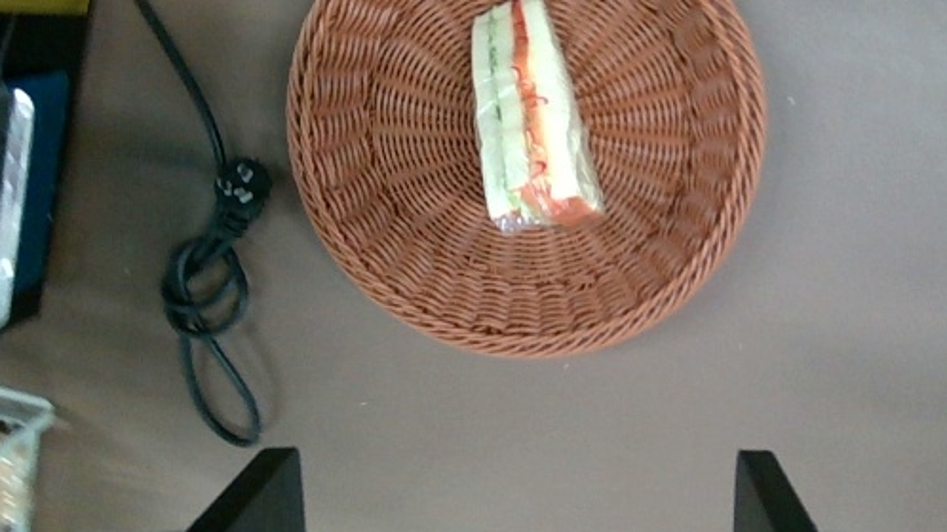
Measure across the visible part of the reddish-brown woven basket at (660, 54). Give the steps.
Physical size ≈ 29.0 cm
Opposite edges: (290, 100), (762, 136)
Apparent size = √((762 - 290)² + (136 - 100)²) = 473 px
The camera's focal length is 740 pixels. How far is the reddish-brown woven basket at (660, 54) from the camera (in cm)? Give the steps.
Distance from the camera = focal length × physical size / apparent size = 740 × 29.0 / 473 = 45.4 cm
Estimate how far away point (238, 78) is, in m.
0.503
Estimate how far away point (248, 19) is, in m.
0.492
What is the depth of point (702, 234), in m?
0.469
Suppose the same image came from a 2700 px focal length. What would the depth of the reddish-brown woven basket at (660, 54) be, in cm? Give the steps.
Distance from the camera = focal length × physical size / apparent size = 2700 × 29.0 / 473 = 165.5 cm
